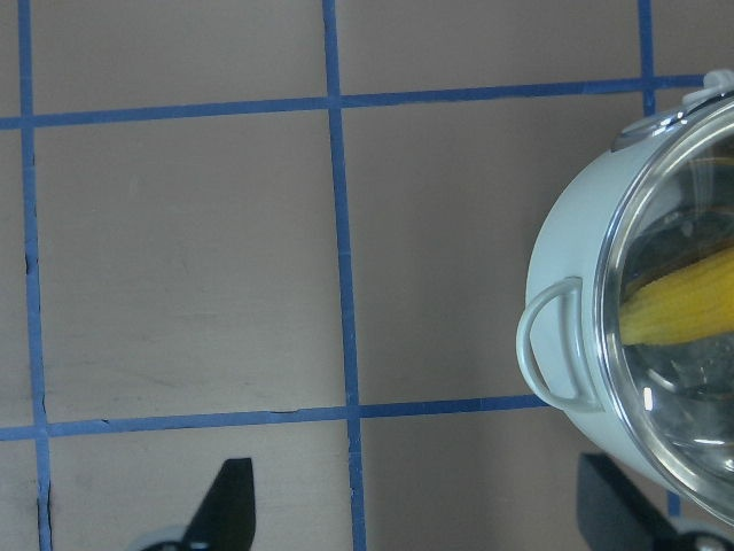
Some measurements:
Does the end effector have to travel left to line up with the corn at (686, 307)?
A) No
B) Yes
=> A
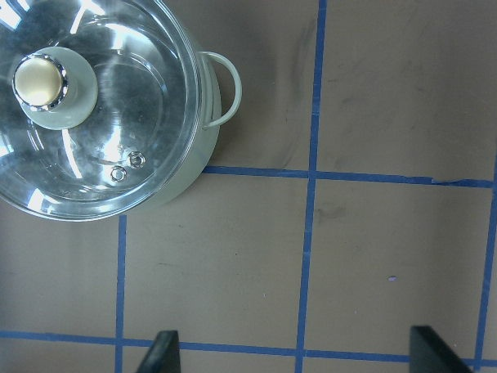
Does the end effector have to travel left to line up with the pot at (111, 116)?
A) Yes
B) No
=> A
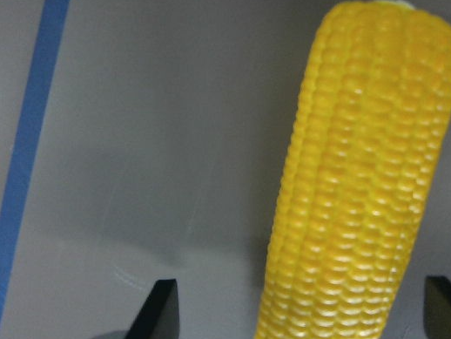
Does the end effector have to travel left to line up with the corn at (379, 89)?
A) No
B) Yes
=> A
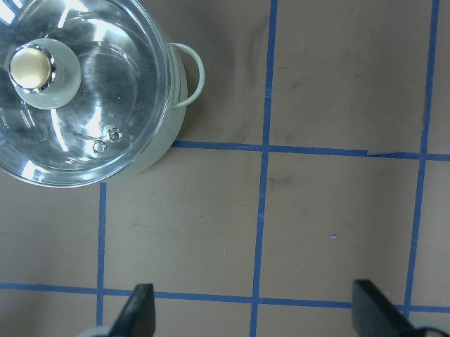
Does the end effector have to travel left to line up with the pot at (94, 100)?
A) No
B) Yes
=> B
